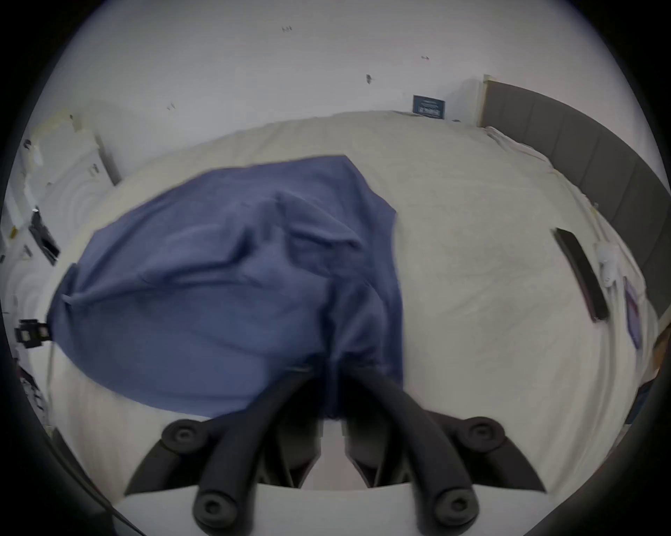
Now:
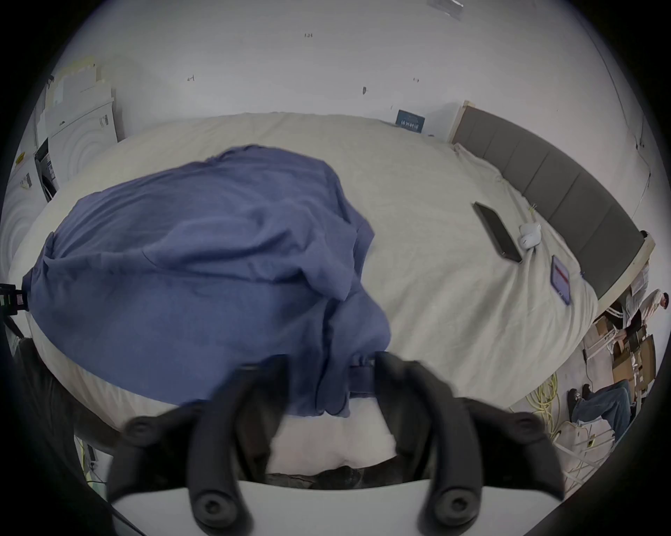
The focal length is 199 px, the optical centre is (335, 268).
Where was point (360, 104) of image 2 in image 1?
[368, 97]
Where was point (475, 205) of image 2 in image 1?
[556, 233]
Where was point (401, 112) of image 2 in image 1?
[416, 98]
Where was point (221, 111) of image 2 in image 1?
[211, 135]
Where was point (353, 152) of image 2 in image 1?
[377, 169]
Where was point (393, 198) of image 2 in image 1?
[469, 274]
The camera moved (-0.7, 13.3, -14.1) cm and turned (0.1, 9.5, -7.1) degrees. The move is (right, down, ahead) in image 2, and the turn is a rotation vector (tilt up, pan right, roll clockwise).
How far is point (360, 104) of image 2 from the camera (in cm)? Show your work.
Same point in image 1: (368, 97)
Lens distortion: too large to triangulate
Estimated depth ≈ 84.5 cm
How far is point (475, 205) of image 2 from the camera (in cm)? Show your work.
Same point in image 1: (556, 233)
Lens distortion: too large to triangulate
Estimated depth ≈ 36.9 cm
